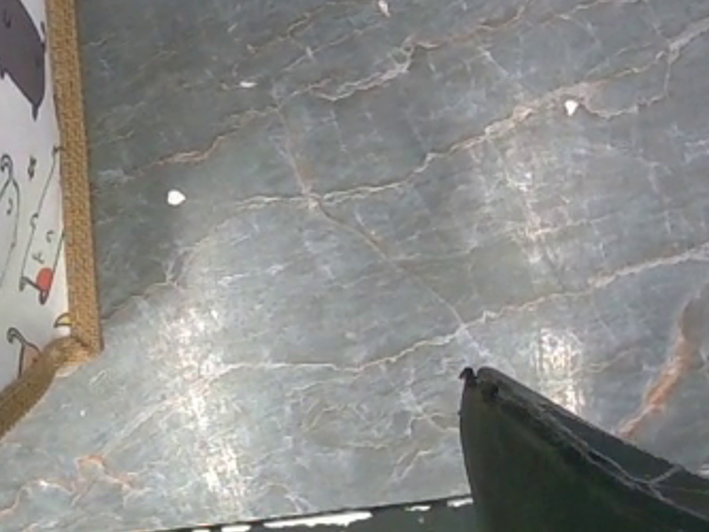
Depth reading at the spot at (363,450) in inches?
=> Close to 14.2 inches.
Depth reading at the spot at (575,430) in inches?
=> Close to 4.5 inches.
Depth reading at the spot at (231,477) in inches?
=> Close to 14.5 inches.
